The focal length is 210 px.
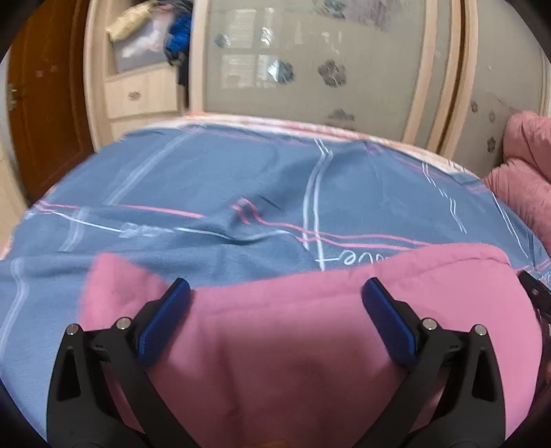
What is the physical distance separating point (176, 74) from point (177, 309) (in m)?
0.813

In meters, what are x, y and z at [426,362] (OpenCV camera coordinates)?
(0.048, 0.046, 0.043)

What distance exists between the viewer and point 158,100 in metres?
0.635

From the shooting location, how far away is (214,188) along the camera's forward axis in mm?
211

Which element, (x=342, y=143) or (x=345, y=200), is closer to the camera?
(x=345, y=200)

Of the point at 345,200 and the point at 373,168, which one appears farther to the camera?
the point at 373,168

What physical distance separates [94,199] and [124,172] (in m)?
0.073

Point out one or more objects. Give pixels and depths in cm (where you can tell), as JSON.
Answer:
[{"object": "blue bedsheet", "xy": [207, 179], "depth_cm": 23.5}, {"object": "pink garment", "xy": [293, 345]}]

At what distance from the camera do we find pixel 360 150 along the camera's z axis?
1.300 feet

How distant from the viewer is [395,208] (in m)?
0.231

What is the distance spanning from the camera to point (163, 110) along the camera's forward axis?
662 mm

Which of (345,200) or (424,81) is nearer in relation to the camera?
(345,200)

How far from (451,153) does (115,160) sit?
42.10 inches

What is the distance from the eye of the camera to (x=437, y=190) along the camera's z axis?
31.4 cm

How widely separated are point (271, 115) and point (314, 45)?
28.5cm

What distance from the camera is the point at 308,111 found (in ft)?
2.048

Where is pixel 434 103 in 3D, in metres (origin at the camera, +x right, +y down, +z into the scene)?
(0.594, -0.432, 0.535)

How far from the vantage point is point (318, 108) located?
615 millimetres
